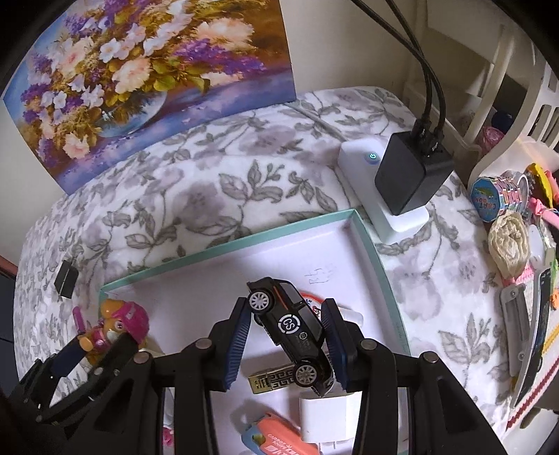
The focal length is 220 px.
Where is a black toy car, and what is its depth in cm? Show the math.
Pixel: (278, 307)
Edge pixels: (276, 345), (318, 318)
Apparent size = √((318 - 276)² + (345 - 318)²) = 50 px
Actual size ≈ 2.4 cm
Depth = focal length × actual size / apparent size = 220 × 2.4 / 50 = 10.6 cm
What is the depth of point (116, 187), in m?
0.282
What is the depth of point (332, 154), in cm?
23.3
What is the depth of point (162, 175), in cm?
26.5
